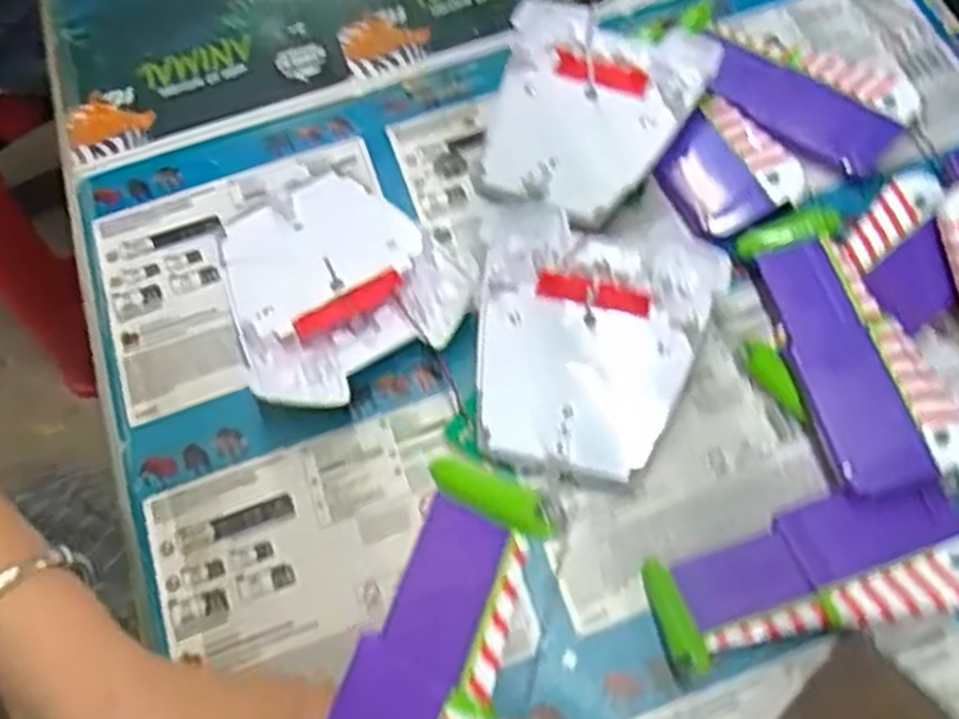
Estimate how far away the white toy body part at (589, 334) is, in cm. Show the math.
Edges: (626, 207), (624, 486)
True span ≈ 11.6 cm
Span in the image = √((626 - 624)² + (486 - 207)²) = 279 px
Focal length ≈ 940 px
Depth = focal length × true span / span in the image = 940 × 11.6 / 279 = 39.1 cm
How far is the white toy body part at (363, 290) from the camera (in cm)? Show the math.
Edges: (224, 288), (475, 288)
True span ≈ 11.1 cm
Span in the image = 475 - 224 = 251 px
Depth = focal length × true span / span in the image = 940 × 11.1 / 251 = 41.6 cm
